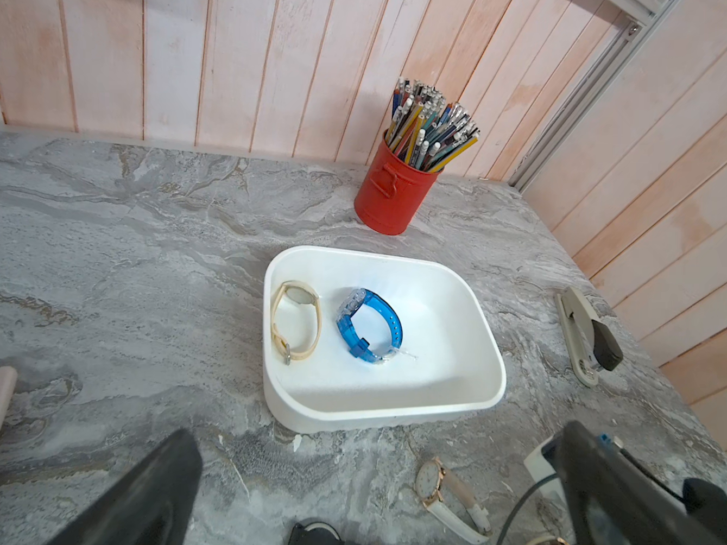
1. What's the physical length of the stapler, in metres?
I'd guess 0.131 metres.
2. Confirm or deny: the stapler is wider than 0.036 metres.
yes
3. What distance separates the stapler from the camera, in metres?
About 0.543 metres.
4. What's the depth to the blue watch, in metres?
Depth: 0.397 metres.
